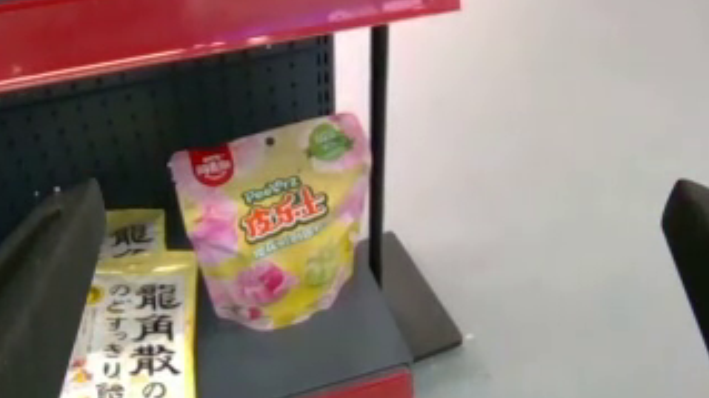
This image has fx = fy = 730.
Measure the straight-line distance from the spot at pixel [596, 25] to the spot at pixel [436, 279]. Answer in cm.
115.6 cm
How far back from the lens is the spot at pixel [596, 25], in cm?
227.8 cm
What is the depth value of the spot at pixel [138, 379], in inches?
26.2 in
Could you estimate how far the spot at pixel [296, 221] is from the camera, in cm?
67.6 cm
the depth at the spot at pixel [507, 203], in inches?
67.6 in
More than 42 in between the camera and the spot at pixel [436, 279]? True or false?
true
